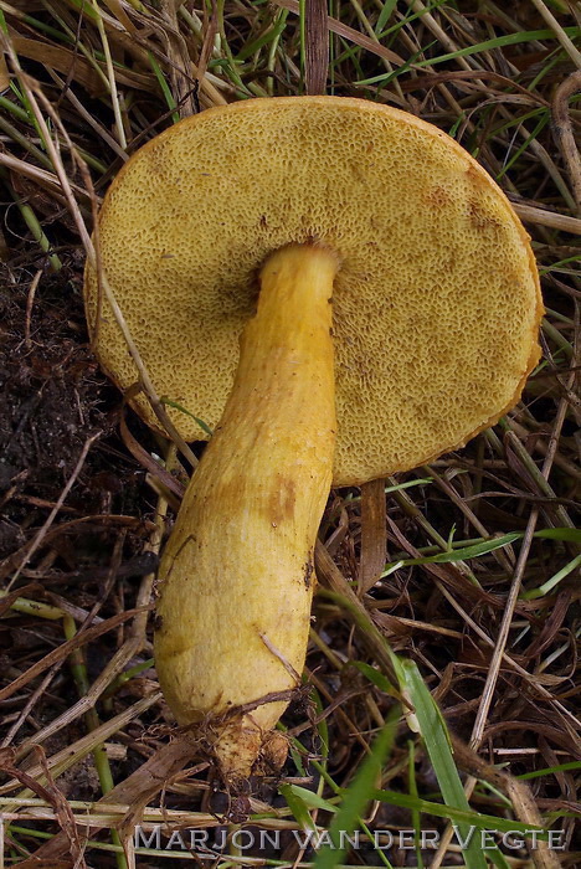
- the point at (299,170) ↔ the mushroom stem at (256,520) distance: 6.1 cm
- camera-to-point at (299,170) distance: 16.8 cm
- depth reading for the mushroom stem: 15.7 cm
